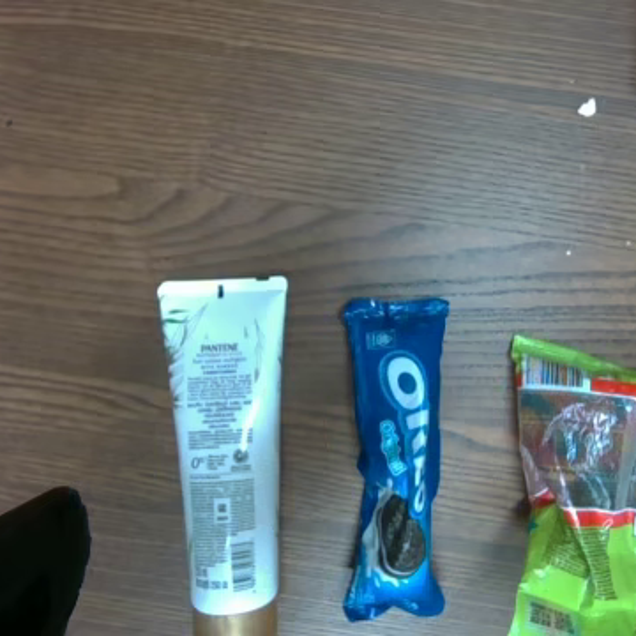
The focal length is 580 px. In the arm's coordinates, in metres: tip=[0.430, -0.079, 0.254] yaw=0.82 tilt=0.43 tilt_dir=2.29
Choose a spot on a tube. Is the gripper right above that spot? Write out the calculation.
Tube: at (221, 315)
Where the gripper would land: (360, 367)
Gap right in the image: about -0.083 m
Gap up in the image: about 0.028 m
Image right, in the arm's axes = (cos(yaw), sin(yaw)) = (cos(0.82), sin(0.82)) = (0.682, 0.731)
Image up, in the arm's axes = (-sin(yaw), cos(yaw)) = (-0.731, 0.682)
Move = gap right * image right + gap up * image up = -0.083 * (0.682, 0.731) + 0.028 * (-0.731, 0.682) = (-0.077, -0.042) m
New position = tip + move = (0.430, -0.079) + (-0.077, -0.042) = (0.353, -0.121) m
Length of the move = sqrt((-0.077)^2 + (-0.042)^2) = 0.088 m
Lined up (within 0.02 m)? 0.088 >= 0.02, so no
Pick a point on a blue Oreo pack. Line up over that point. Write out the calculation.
Blue Oreo pack: at (398, 327)
Where the gripper would land: (360, 367)
Gap right in the image: about 0.021 m
Gap up in the image: about 0.024 m
Image right, in the arm's axes = (cos(yaw), sin(yaw)) = (cos(0.82), sin(0.82)) = (0.682, 0.731)
Image up, in the arm's axes = (-sin(yaw), cos(yaw)) = (-0.731, 0.682)
Move = gap right * image right + gap up * image up = 0.021 * (0.682, 0.731) + 0.024 * (-0.731, 0.682) = (-0.003, 0.032) m
New position = tip + move = (0.430, -0.079) + (-0.003, 0.032) = (0.427, -0.047) m
Length of the move = sqrt((-0.003)^2 + 0.032^2) = 0.032 m
Lined up before moving (within 0.02 m)? 0.032 >= 0.02, so no
